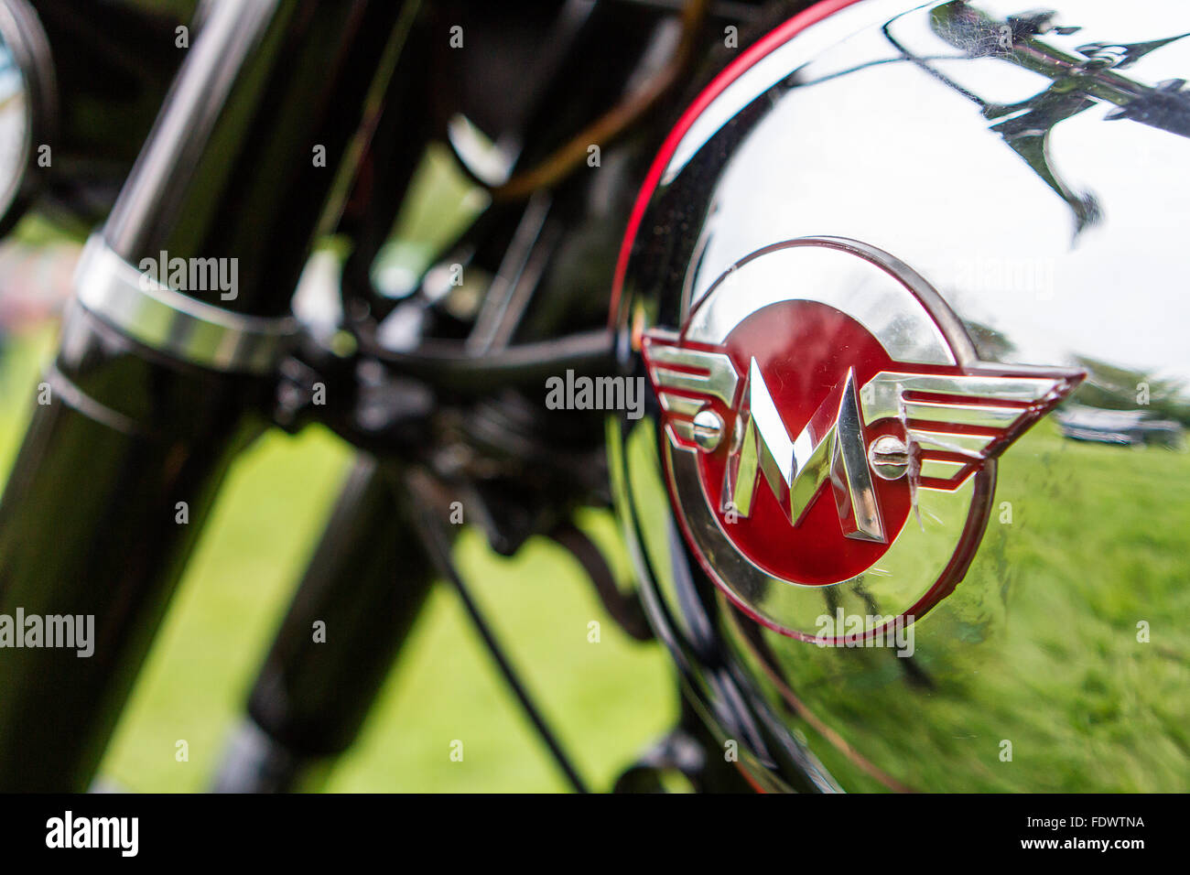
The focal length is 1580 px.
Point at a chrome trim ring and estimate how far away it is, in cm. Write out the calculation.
Position in the image: (177, 317)
Edge pixels: (76, 274), (278, 360)
Apparent size = √((278 − 76)² + (360 − 274)²) = 220 px
Real size ≈ 5.8 cm
Distance = focal length × real size ÷ apparent size = 1580 × 5.8 ÷ 220 = 41.7 cm
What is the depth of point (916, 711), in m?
0.366
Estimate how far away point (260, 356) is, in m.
0.425
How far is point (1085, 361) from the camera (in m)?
0.335
